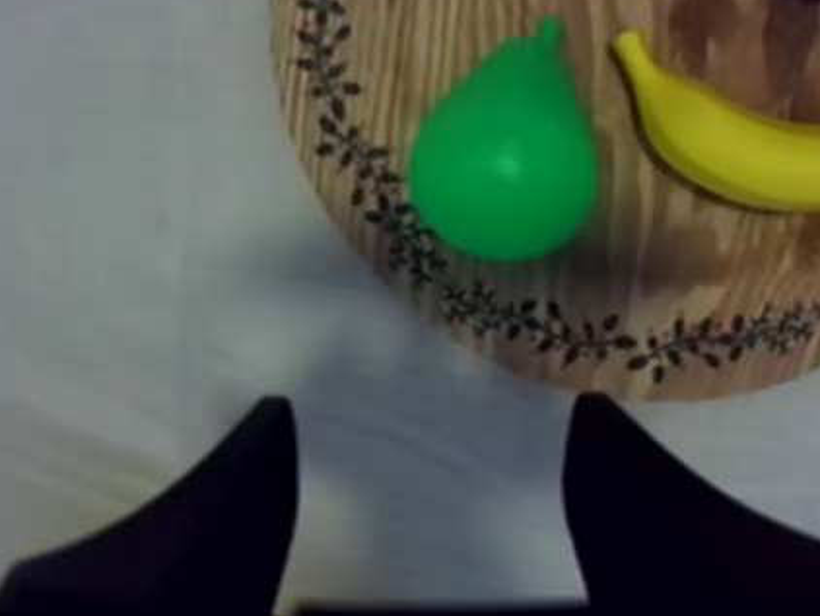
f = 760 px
Q: Loading items starting from the right side of the image, is the banana loaded before or after the pear?
A: before
Q: If the photo is flipped horizontally, on which side of the pear would the banana appear: right or left?
A: left
